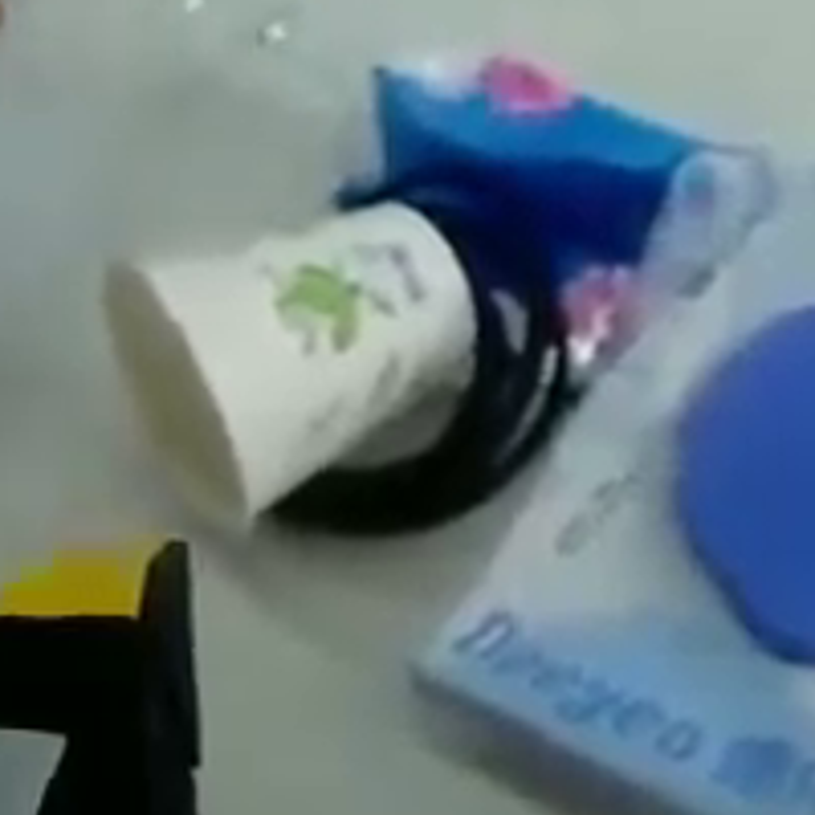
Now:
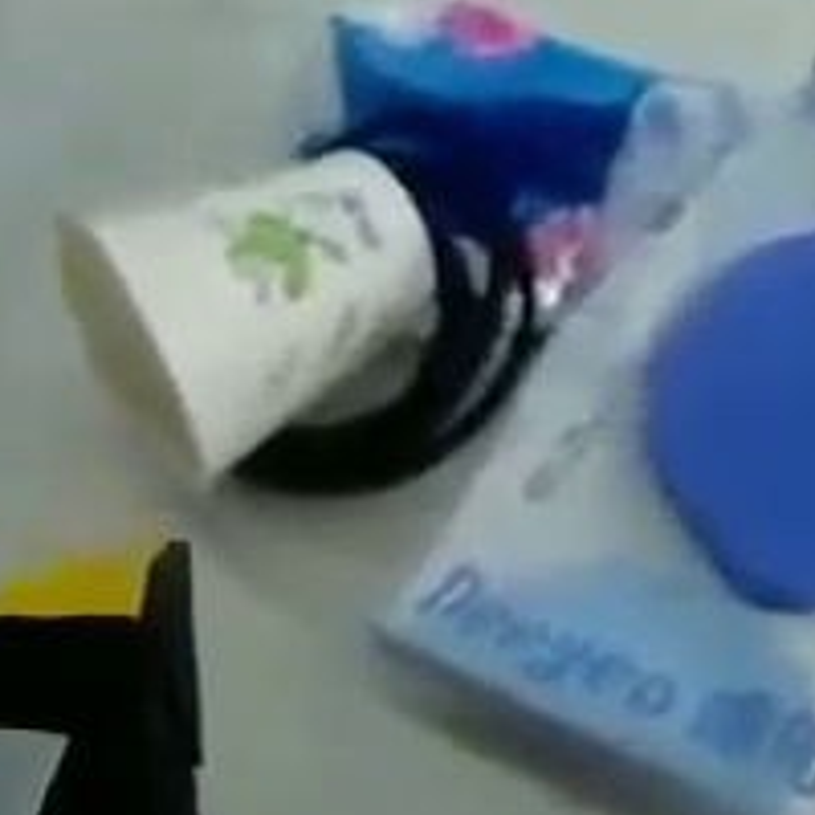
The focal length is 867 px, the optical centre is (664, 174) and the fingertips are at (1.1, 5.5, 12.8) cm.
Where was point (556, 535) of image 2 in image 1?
[587, 586]
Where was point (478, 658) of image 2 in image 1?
[513, 697]
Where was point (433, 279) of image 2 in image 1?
[473, 332]
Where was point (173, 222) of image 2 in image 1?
[224, 269]
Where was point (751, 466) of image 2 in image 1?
[777, 526]
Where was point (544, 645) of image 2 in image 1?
[576, 688]
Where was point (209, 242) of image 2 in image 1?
[259, 290]
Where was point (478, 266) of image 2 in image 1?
[516, 323]
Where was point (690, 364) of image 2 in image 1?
[721, 425]
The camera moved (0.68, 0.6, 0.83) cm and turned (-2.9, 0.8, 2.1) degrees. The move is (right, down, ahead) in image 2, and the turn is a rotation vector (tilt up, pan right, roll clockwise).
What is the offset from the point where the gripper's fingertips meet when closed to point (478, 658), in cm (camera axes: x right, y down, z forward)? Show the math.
Match in image 1: (513, 697)
Lens distortion: too large to triangulate
Depth by eye ≈ 14.3 cm
Right of the camera ≈ -3.5 cm
Down from the camera ≈ 9.2 cm
From the fingertips = (right, down, depth) − fingertips = (-3.5, 9.2, 14.3) − (1.1, 5.5, 12.8) = (-4.6, 3.7, 1.5) cm
Between the fingers? no
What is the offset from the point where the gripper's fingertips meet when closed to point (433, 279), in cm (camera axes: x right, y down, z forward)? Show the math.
Match in image 1: (473, 332)
Lens distortion: small
Corrected for the turn = (473, 332) rotated by (2.9, -0.8, -2.1) degrees = (467, 295)
Shift in x = 467 − 433 = 34 px
Pixels from centre = 467 − 664 = -197 px
Depth = (focal length × move right − pixels from centre × move ahead) ÷ shift = (867 × 0.68 − (-197) × 0.83) ÷ 34 = (589.56 − (-163.51)) ÷ 34 = 753.07 ÷ 34 = 22.1 cm
Right of the camera ≈ -6.1 cm
Down from the camera ≈ 2.8 cm
From the fingertips = (right, down, depth) − fingertips = (-6.1, 2.8, 22.1) − (1.1, 5.5, 12.8) = (-7.2, -2.7, 9.3) cm
Between the fingers? no
